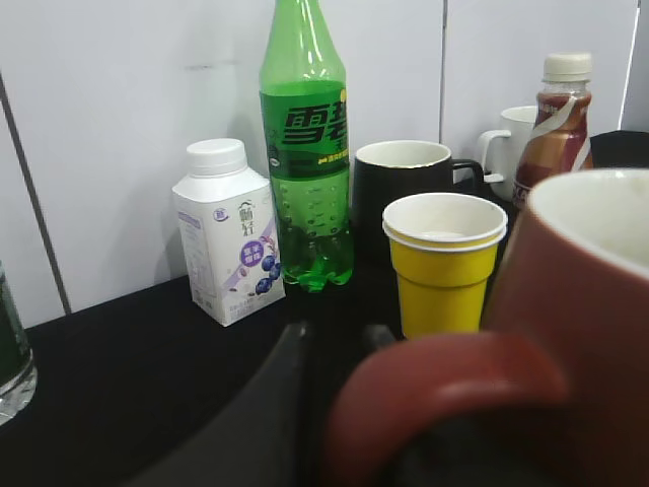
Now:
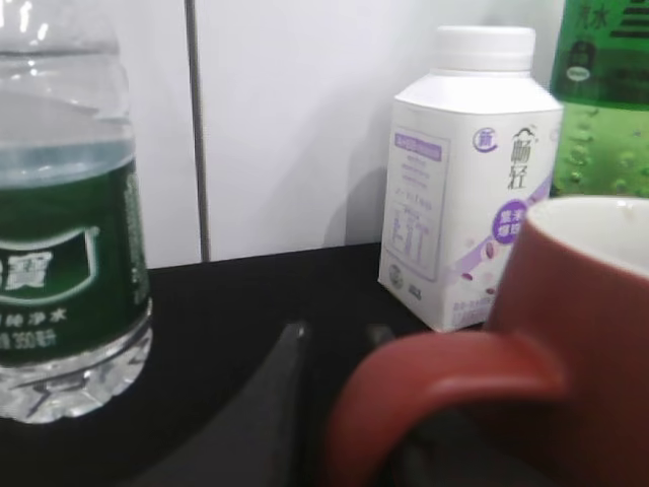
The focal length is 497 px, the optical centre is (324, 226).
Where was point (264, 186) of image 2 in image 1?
[100, 253]
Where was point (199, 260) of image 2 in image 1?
[63, 313]
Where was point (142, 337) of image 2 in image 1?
[29, 374]
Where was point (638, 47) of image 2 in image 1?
[295, 148]
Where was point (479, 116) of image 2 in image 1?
[213, 203]
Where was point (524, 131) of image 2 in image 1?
[244, 203]
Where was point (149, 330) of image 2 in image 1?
[34, 369]
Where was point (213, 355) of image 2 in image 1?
[79, 374]
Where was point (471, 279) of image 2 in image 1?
[236, 291]
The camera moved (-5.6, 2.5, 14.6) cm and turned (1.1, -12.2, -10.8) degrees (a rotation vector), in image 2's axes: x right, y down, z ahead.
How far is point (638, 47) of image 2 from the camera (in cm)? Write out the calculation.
Same point in image 1: (295, 148)
Lens distortion: small
With the camera's turn undone = (295, 148) rotated by (-1.1, 12.2, 10.8) degrees = (415, 163)
Shift in x = 415 - 638 = -223 px
Pixels from centre = 415 - 324 = 91 px
Depth = (focal length * move right - pixels from centre * move ahead) / shift = (497 * (-5.6) - 91 * 14.6) / (-223) = (-2783.2 - 1328.6) / (-223) = -4111.8 / (-223) = 18.4 cm
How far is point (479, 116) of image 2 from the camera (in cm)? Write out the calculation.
Same point in image 1: (213, 203)
Lens distortion: small
With the camera's turn undone = (213, 203) rotated by (-1.1, 12.2, 10.8) degrees = (325, 203)
Shift in x = 325 - 479 = -154 px
Pixels from centre = 325 - 324 = 1 px
Depth = (focal length * move right - pixels from centre * move ahead) / shift = (497 * (-5.6) - 1 * 14.6) / (-154) = (-2783.2 - 14.6) / (-154) = -2797.8 / (-154) = 18.2 cm
